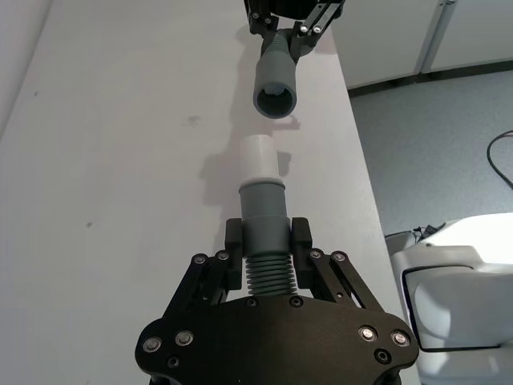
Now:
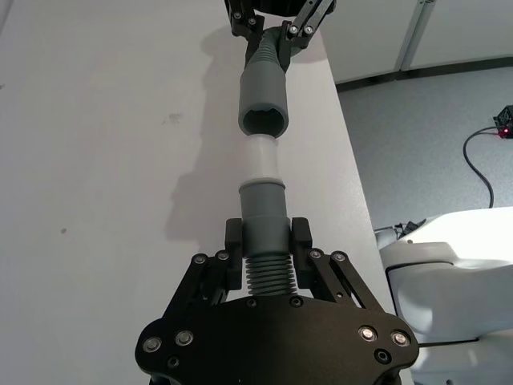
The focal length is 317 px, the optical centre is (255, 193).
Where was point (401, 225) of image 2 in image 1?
[419, 229]
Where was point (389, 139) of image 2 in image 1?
[408, 142]
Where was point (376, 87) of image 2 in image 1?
[395, 91]
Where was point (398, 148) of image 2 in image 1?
[418, 152]
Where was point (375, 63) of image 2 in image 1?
[394, 67]
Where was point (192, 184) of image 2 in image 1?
[209, 186]
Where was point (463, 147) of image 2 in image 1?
[487, 151]
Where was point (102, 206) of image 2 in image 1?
[126, 206]
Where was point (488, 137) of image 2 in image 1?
out of view
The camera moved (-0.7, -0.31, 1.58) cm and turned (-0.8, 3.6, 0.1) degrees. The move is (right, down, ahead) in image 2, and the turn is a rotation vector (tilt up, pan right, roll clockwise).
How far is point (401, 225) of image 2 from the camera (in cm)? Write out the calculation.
Match in image 1: (419, 229)
Lens distortion: small
With the camera's turn undone = (419, 229) rotated by (0.8, -3.6, -0.1) degrees = (394, 223)
Disparity in x = 394 - 401 = -7 px, too small to triangulate
Depth by eye ≈ 79.6 cm
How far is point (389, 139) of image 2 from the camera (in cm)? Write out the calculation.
Match in image 1: (408, 142)
Lens distortion: small
With the camera's turn undone = (408, 142) rotated by (0.8, -3.6, -0.1) degrees = (384, 139)
Disparity in x = 384 - 389 = -5 px, too small to triangulate
Depth by eye ≈ 104.9 cm
